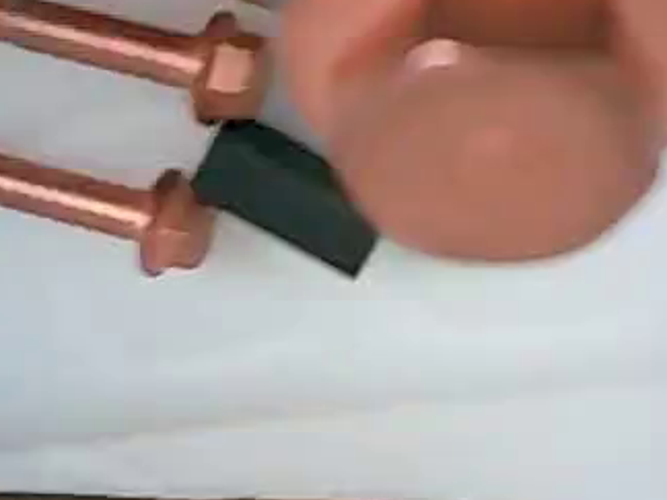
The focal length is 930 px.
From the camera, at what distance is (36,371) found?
32.1cm

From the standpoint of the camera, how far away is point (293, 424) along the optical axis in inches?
12.77

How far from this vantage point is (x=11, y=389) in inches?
12.66

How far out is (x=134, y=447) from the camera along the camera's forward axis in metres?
0.324

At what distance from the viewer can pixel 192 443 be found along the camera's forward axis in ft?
1.063

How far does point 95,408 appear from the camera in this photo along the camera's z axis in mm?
323

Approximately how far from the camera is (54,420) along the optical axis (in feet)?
1.058

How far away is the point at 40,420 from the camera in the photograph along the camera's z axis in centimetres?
32.2

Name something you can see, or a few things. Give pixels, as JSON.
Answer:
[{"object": "copper bolt", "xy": [490, 60]}]
